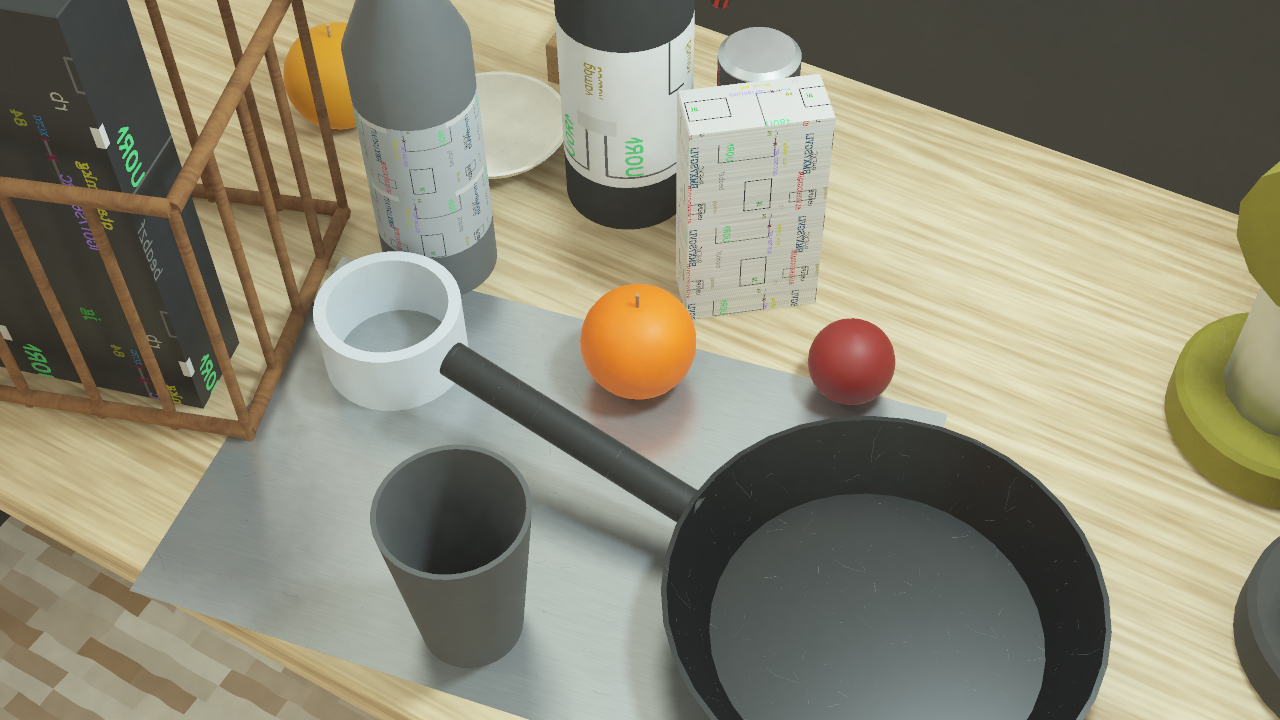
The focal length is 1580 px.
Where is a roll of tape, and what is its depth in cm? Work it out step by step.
Location: (379, 295)
Opposite edges: (373, 254), (412, 407)
Size in the image = sqrt((412 - 373)**2 + (407 - 254)**2) = 158 px
Physical size ~ 10.2 cm
Distance from the camera = focal length * physical size / size in the image = 1580 * 10.2 / 158 = 102.0 cm
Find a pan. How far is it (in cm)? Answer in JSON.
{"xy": [856, 569], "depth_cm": 90.6}
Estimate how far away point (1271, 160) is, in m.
1.27
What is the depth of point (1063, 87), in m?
1.32
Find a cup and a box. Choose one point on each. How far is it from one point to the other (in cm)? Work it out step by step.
Cup: at (457, 534), depth ~ 87.6 cm
Box: at (751, 194), depth ~ 95.0 cm
Gap across the image ~ 25.9 cm
Depth gap = 95.0 - 87.6 = 7.4 cm
Total distance = sqrt(gap across the image**2 + depth gap**2) = sqrt(25.9**2 + 7.4**2) = 26.9 cm
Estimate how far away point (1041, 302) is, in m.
1.04
